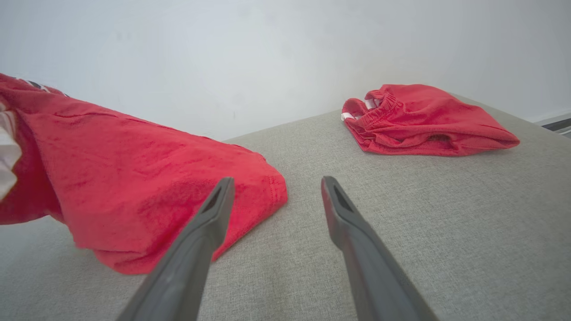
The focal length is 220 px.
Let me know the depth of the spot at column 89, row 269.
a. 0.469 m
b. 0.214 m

b.

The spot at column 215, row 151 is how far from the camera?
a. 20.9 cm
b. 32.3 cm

a.

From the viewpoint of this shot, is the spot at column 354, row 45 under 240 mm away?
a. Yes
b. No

b.

